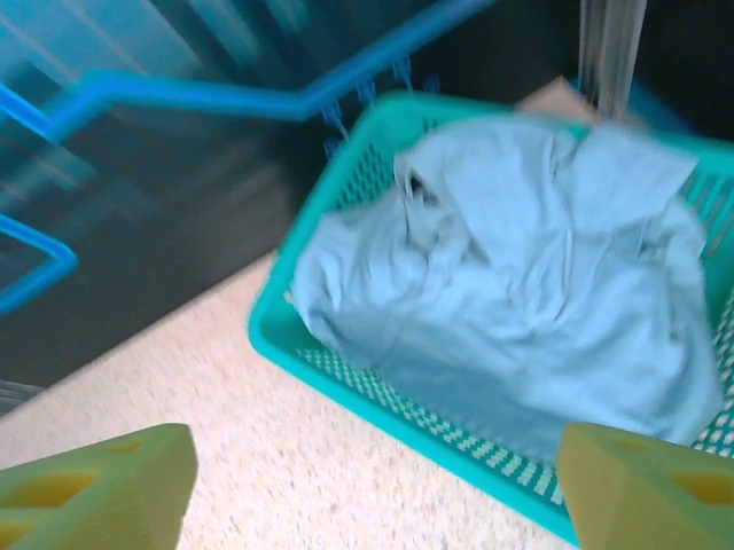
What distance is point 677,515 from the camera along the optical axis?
0.193 ft

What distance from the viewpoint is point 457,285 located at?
0.385 m

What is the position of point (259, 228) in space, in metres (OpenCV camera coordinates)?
(-0.119, -0.056, 0.493)

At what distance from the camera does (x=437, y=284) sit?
0.393 meters

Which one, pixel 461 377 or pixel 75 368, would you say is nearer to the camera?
pixel 461 377

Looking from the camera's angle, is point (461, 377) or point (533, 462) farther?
point (461, 377)

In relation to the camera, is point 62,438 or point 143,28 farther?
point 62,438

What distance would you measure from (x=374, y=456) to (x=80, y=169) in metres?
0.348

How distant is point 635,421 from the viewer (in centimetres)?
28.9

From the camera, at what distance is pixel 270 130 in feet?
1.307

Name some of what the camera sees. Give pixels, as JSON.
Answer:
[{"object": "teal mesh basket", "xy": [344, 362]}]

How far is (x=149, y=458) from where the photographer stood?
0.077 metres

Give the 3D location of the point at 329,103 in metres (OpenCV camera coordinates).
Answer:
(-0.035, -0.157, 0.398)

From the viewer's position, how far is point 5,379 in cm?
54.3

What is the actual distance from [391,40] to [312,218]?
162mm

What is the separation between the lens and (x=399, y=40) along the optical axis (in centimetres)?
37.2

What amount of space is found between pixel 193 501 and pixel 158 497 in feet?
1.444

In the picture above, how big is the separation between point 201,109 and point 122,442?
337 millimetres
